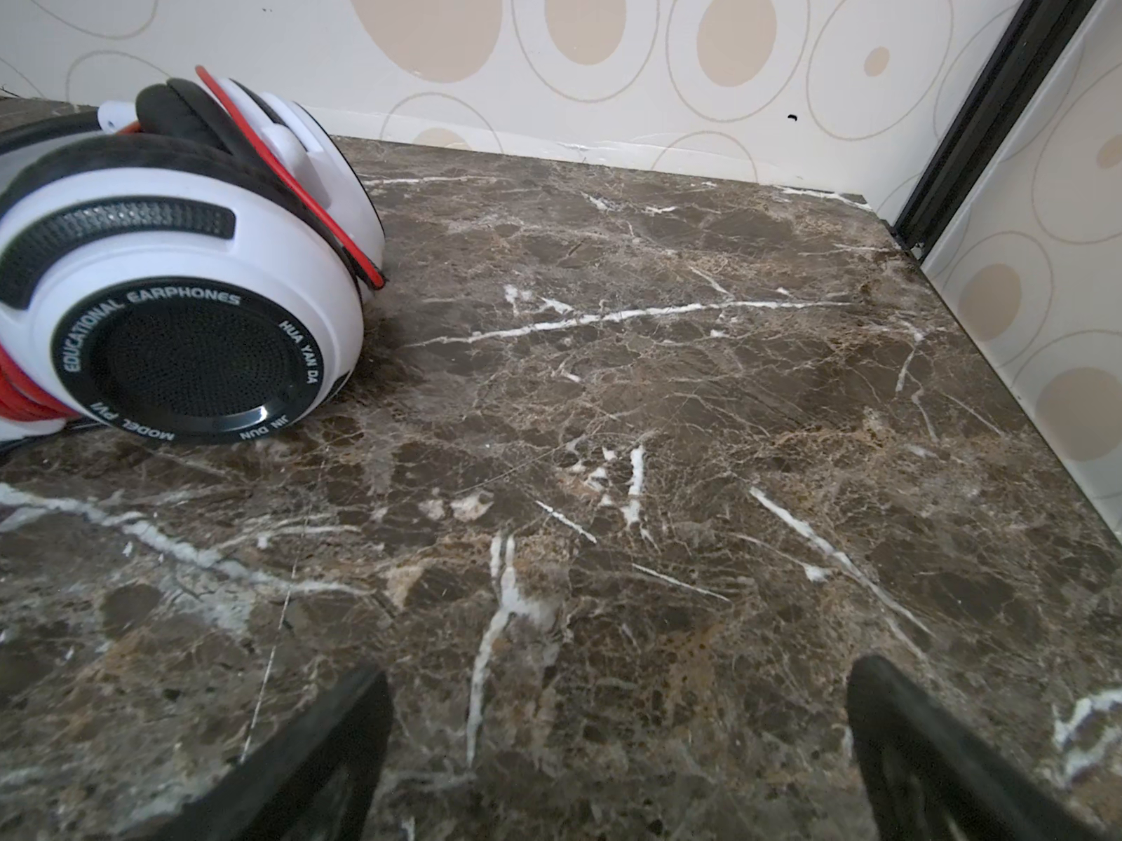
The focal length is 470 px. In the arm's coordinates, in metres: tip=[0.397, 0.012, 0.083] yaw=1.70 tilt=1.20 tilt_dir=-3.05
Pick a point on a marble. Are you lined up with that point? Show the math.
Marble: at (675, 465)
Spot straight below the gripper: (590, 752)
Gap right in the image ~ 0.036 m
Gap up in the image ~ 0.105 m
Image right, in the arm's axes = (cos(yaw), sin(yaw)) = (cos(1.70), sin(1.70)) = (-0.129, 0.992)
Image up, in the arm's axes = (-sin(yaw), cos(yaw)) = (-0.992, -0.129)
Move = gap right * image right + gap up * image up = 0.036 * (-0.129, 0.992) + 0.105 * (-0.992, -0.129) = (-0.109, 0.022) m
Target = tip + move = (0.397, 0.012) + (-0.109, 0.022) = (0.288, 0.034) m
Distance to move = sqrt((-0.109)**2 + 0.022**2) = 0.111 m
Lined up (within 0.02 m)? 0.111 >= 0.02, so no
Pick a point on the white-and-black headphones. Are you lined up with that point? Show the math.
White-and-black headphones: at (175, 252)
Spot straight below the gripper: (590, 752)
Gap right in the image ~ -0.131 m
Gap up in the image ~ 0.100 m
Image right, in the arm's axes = (cos(yaw), sin(yaw)) = (cos(1.70), sin(1.70)) = (-0.129, 0.992)
Image up, in the arm's axes = (-sin(yaw), cos(yaw)) = (-0.992, -0.129)
Move = gap right * image right + gap up * image up = -0.131 * (-0.129, 0.992) + 0.100 * (-0.992, -0.129) = (-0.082, -0.143) m
Target = tip + move = (0.397, 0.012) + (-0.082, -0.143) = (0.315, -0.131) m
Distance to move = sqrt((-0.082)**2 + (-0.143)**2) = 0.165 m
Lined up (within 0.02 m)? 0.165 >= 0.02, so no
